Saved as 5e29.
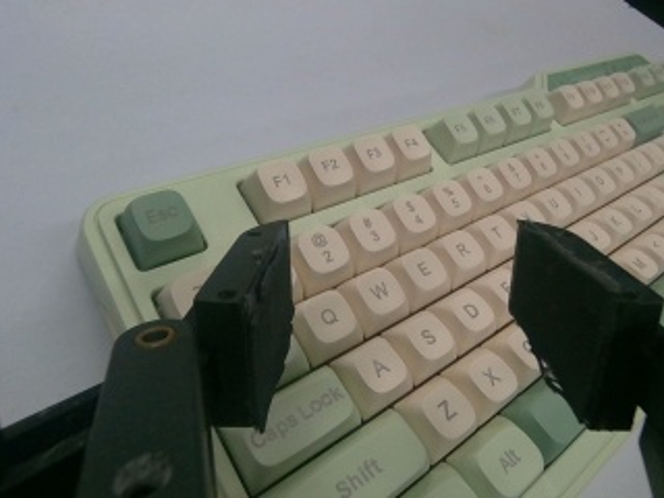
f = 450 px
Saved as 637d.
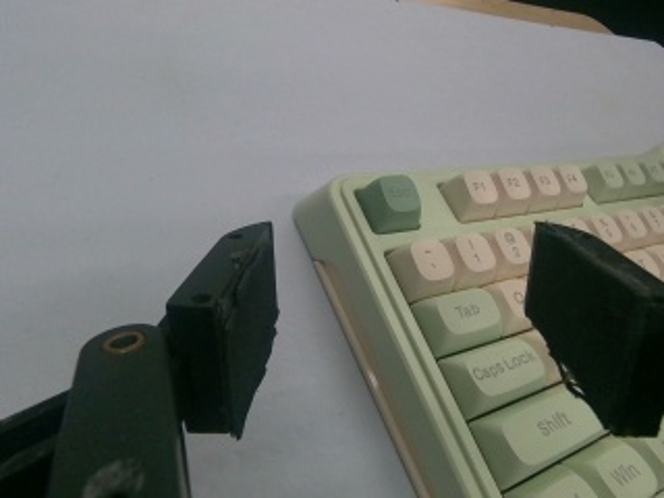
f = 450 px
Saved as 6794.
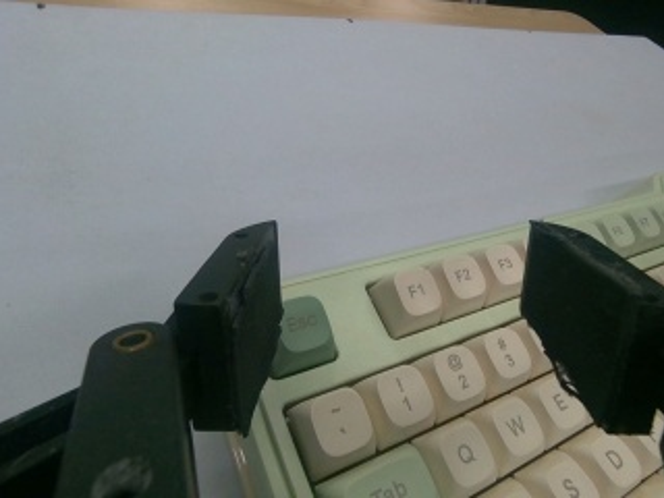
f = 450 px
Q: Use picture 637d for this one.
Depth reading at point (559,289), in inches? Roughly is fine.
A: 4 inches, roughly.
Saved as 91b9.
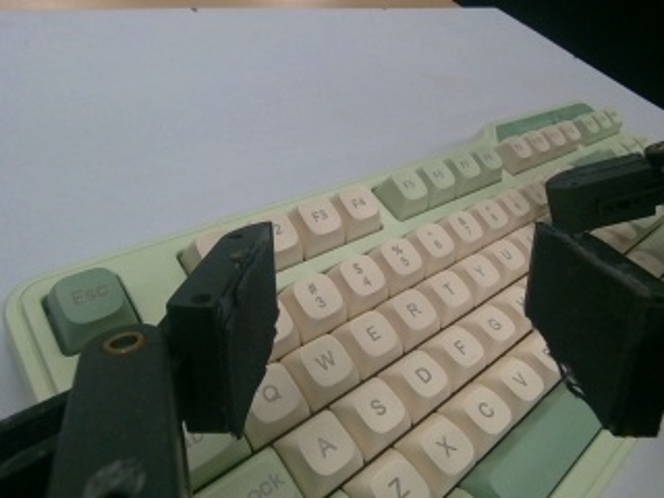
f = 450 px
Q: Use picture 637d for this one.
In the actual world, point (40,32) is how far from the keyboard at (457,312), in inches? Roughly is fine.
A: The distance is about 9 inches.
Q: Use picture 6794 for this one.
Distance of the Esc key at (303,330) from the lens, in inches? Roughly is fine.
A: It's 5 inches away.
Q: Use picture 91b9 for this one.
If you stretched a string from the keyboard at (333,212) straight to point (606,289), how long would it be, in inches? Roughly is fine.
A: I get 4 inches.
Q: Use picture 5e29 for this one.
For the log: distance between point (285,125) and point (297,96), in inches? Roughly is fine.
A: It's about 1 inch.
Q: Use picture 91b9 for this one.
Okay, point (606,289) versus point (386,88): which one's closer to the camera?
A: Point (606,289), it seems.
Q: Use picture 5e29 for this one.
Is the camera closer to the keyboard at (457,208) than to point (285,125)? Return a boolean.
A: true
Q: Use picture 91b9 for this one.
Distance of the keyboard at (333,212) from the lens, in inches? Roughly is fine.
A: 6 inches from the camera.
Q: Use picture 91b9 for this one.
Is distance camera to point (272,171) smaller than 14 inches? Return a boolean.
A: true
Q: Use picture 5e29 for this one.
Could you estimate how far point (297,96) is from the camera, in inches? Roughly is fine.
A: I'd estimate 9 inches.
